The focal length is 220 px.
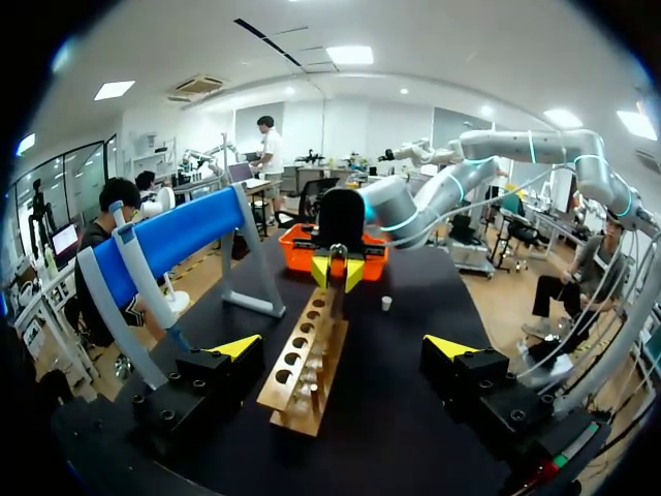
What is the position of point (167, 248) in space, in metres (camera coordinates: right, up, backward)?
(-0.214, 0.013, -0.209)

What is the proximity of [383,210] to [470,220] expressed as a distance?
2.406 meters

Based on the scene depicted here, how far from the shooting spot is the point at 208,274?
190.1 centimetres

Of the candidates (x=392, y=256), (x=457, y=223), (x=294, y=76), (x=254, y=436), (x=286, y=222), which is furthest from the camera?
(x=294, y=76)

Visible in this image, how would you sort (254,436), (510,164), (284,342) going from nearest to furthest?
(254,436)
(284,342)
(510,164)

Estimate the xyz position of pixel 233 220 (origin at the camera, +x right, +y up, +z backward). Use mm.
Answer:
(-178, 63, -331)

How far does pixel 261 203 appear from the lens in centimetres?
263.3

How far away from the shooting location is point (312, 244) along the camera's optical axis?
326mm

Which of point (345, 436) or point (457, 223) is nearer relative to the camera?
point (345, 436)

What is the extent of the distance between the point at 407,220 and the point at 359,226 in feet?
0.584

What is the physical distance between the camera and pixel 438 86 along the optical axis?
2.599 metres

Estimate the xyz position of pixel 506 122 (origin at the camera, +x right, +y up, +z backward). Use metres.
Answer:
(3.847, 3.172, -3.247)

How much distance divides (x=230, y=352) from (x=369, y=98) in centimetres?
553.6

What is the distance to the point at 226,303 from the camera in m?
0.464

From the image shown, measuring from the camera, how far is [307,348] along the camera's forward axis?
0.907 ft

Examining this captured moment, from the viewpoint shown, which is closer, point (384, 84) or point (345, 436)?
point (345, 436)

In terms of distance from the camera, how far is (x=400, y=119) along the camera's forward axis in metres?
4.207

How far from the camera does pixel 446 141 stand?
4.243m

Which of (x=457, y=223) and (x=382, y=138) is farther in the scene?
(x=382, y=138)

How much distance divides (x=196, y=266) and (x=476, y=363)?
2541mm

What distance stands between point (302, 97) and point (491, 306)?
17.944ft

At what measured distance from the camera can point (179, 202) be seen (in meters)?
3.192

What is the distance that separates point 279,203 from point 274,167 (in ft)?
1.897
